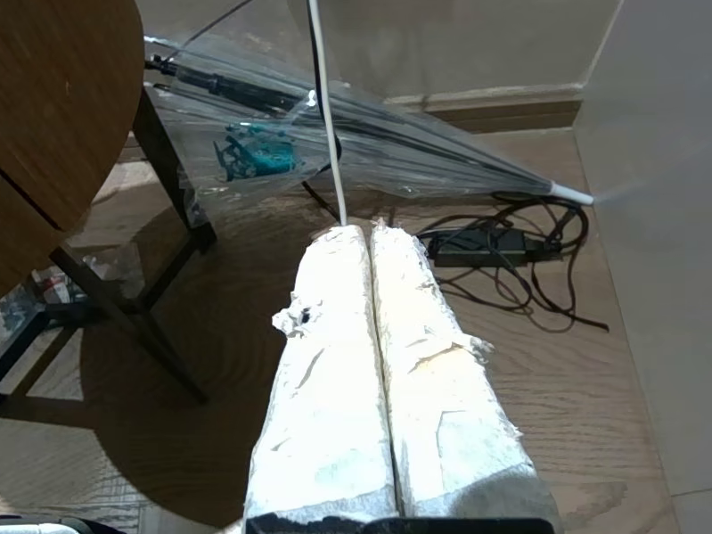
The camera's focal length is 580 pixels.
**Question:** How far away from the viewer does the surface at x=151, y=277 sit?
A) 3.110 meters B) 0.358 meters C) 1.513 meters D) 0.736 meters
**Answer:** D

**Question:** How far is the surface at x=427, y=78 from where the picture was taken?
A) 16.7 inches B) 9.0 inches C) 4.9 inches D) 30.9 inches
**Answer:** D

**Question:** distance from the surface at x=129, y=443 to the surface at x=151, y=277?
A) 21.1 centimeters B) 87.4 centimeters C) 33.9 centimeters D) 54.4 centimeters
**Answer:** A

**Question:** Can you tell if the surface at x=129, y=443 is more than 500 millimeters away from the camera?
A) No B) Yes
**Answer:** B

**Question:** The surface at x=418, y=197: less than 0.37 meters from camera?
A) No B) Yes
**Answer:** A

